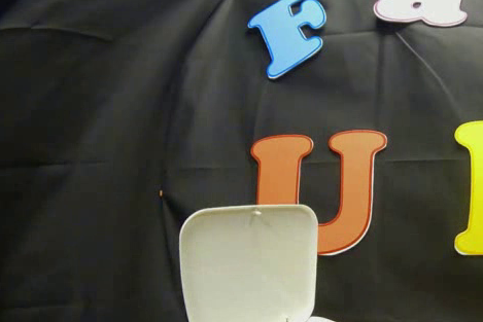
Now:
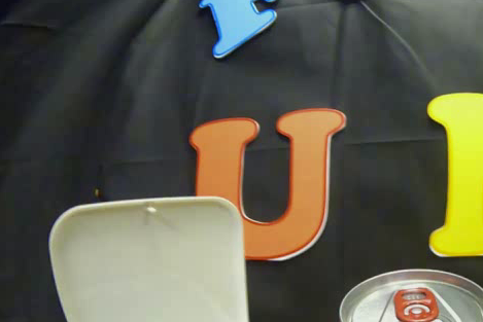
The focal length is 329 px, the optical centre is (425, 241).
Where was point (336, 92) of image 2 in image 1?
[378, 115]
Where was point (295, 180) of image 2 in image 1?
[344, 190]
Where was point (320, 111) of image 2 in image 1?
[366, 132]
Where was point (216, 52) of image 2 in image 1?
[270, 74]
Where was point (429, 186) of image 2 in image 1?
[455, 198]
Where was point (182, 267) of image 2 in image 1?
[271, 255]
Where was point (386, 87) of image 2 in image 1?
[420, 113]
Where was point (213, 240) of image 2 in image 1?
[297, 238]
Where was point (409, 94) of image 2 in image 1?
[439, 119]
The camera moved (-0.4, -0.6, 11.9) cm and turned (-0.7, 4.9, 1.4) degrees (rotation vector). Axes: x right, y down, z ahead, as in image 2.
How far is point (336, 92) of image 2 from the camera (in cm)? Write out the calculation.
Match in image 1: (378, 115)
Lens distortion: too large to triangulate
Depth by eye: about 49.4 cm
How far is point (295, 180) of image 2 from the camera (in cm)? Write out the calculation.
Match in image 1: (344, 190)
Lens distortion: too large to triangulate
Depth by eye: about 49.7 cm
